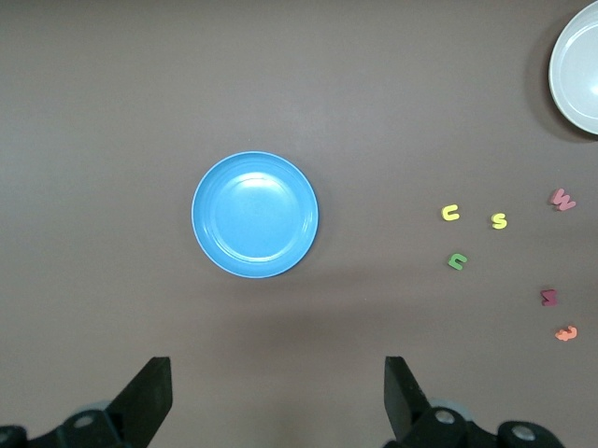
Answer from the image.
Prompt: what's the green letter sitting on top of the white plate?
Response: The green letter isn't on the white plate, it's lying directly on the gray surface.

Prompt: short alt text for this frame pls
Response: Plates and small colorful letters on gray surface

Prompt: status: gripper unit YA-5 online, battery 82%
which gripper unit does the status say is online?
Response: YA-5

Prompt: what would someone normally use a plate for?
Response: It's normally used to hold or serve food.

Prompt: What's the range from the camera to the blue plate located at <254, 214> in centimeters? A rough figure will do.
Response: Roughly 58 centimetres.

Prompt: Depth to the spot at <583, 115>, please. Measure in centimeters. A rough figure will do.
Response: Roughly 55 centimetres.

